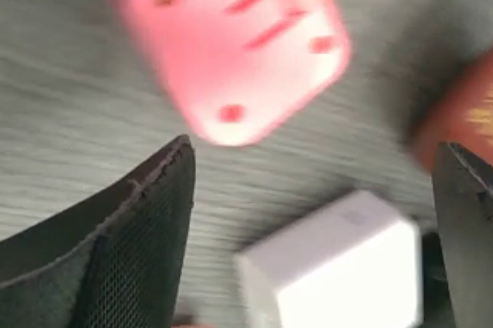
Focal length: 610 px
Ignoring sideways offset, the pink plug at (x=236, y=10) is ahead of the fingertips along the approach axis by 4 cm.
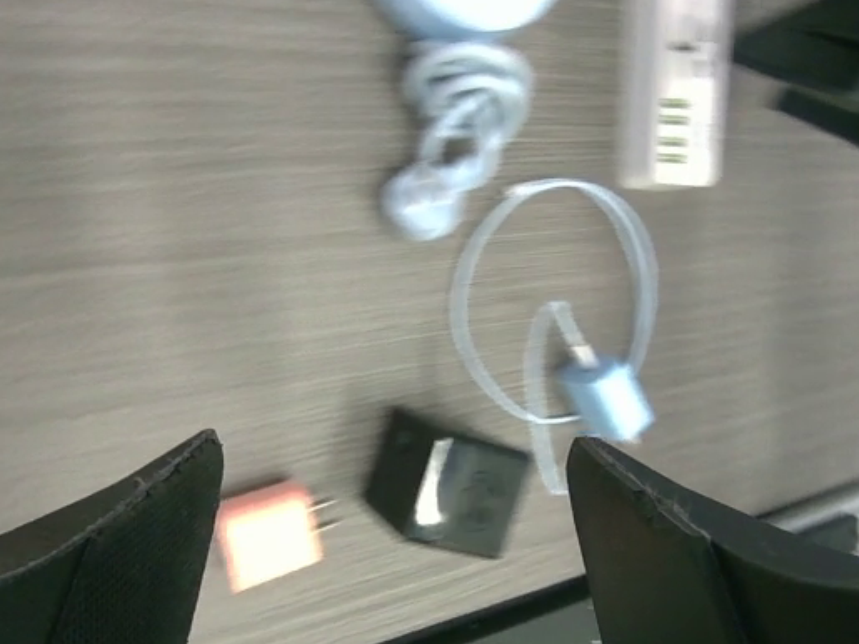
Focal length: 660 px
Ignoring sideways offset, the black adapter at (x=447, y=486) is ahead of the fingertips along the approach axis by 8 cm.
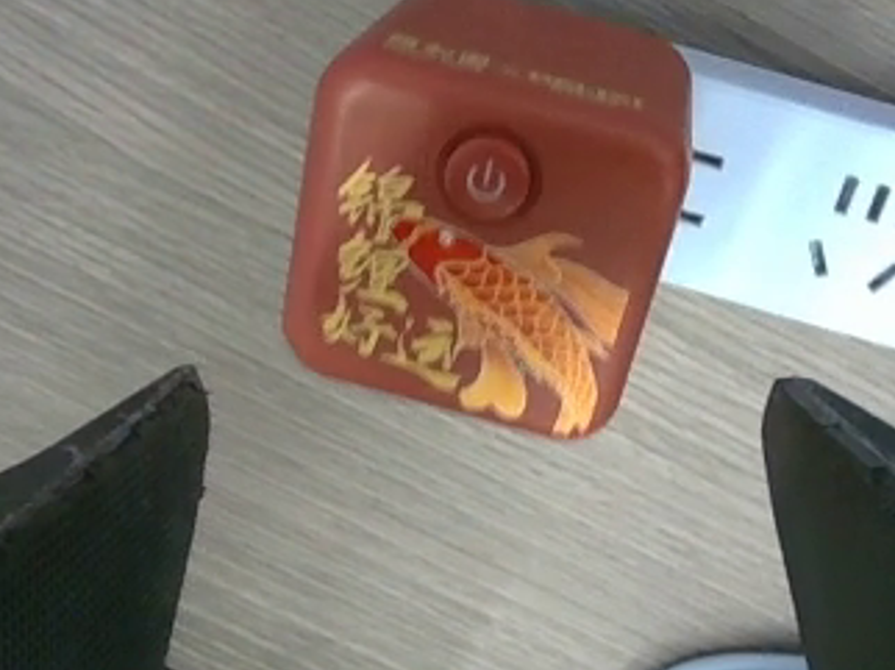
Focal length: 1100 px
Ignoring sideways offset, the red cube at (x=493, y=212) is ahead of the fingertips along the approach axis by 3 cm.
